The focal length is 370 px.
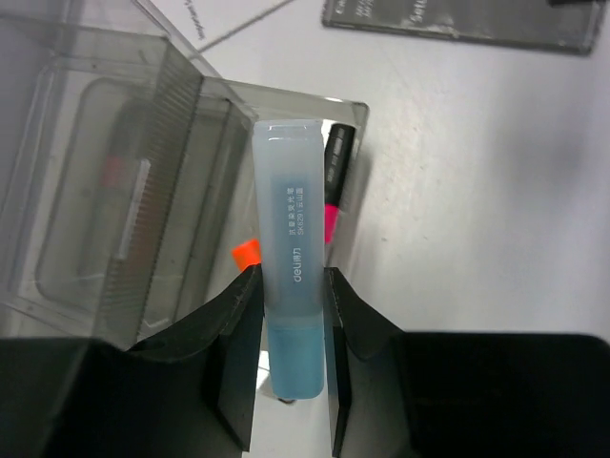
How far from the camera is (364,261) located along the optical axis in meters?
0.366

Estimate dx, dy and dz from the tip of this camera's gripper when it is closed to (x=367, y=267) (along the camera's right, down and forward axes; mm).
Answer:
(64, 16, 216)

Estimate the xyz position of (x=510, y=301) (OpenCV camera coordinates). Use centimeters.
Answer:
(18.3, 6.1, 33.4)

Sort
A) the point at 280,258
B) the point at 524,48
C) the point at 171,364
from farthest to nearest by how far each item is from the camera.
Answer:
the point at 524,48 > the point at 280,258 > the point at 171,364

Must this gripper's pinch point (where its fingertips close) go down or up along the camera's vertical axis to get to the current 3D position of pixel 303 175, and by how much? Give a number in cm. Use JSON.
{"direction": "up", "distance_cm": 3.7}

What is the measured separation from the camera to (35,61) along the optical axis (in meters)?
0.424

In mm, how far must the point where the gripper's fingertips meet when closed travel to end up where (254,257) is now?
176

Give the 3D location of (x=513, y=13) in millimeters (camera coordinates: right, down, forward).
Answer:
(193, -207, 346)

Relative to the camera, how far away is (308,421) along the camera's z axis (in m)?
0.368

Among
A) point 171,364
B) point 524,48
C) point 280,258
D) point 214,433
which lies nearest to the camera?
point 171,364

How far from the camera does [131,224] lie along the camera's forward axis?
25.5 centimetres

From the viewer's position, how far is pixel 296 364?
149mm

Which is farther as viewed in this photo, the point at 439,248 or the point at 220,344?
the point at 439,248

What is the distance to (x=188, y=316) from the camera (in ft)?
0.305

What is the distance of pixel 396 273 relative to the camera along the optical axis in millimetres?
359

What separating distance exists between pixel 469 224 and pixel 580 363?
0.340m

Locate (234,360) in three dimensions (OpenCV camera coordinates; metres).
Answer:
(-0.017, 0.029, 0.086)

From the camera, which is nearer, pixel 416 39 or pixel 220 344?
pixel 220 344

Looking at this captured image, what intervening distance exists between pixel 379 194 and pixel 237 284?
0.271 m

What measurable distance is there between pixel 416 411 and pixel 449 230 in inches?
13.48

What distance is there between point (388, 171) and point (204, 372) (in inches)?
13.04

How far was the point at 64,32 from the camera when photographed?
416mm

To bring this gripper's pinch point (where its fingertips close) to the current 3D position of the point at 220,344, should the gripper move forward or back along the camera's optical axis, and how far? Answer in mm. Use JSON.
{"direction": "back", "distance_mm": 74}

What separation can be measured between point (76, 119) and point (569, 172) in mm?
505

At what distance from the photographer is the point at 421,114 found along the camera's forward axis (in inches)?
14.33

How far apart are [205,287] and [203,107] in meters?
0.189

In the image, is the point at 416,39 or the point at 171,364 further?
the point at 416,39
